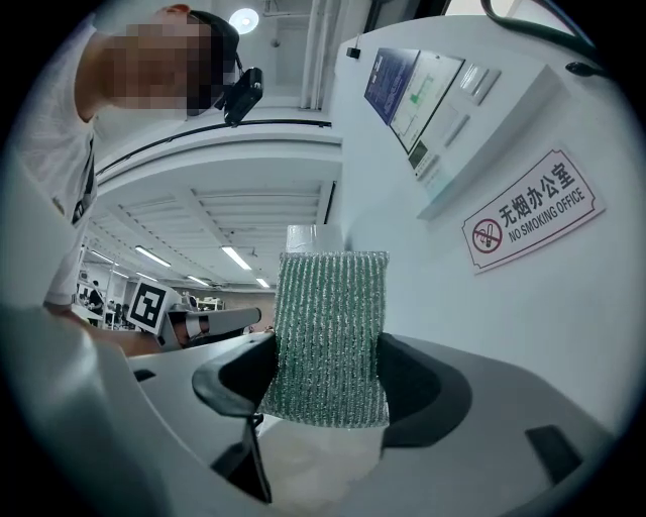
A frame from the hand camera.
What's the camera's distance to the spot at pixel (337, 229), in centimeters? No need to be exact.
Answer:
That's 100 centimeters.
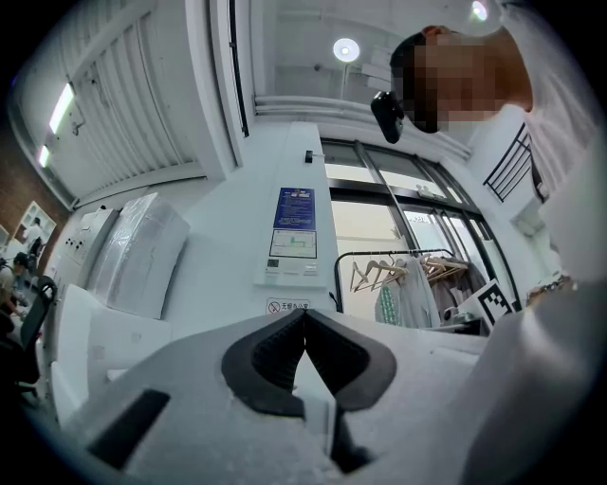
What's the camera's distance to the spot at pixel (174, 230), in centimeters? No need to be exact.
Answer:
That's 76 centimeters.
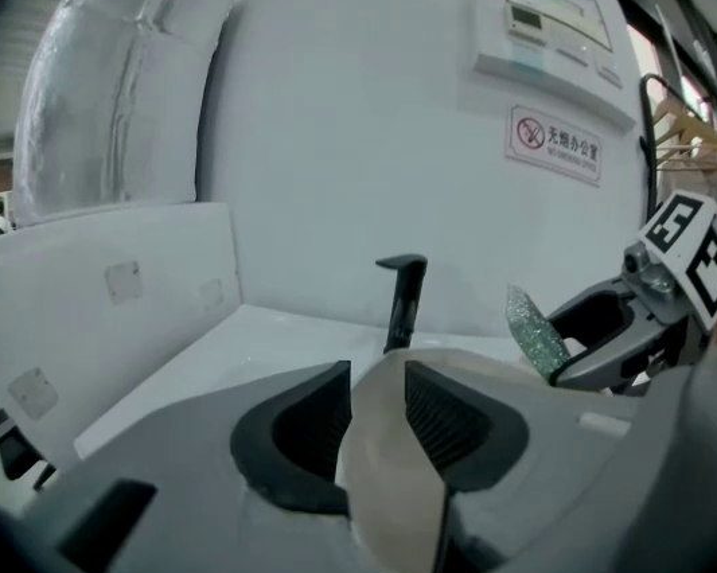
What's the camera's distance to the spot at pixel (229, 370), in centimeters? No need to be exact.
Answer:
That's 30 centimeters.
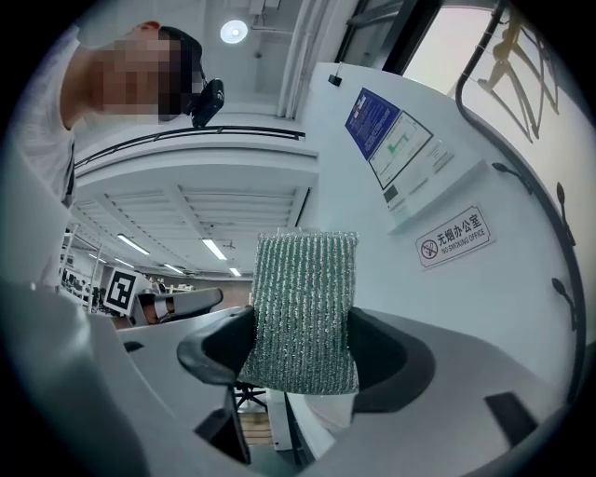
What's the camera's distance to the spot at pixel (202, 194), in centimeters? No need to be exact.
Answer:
That's 184 centimeters.
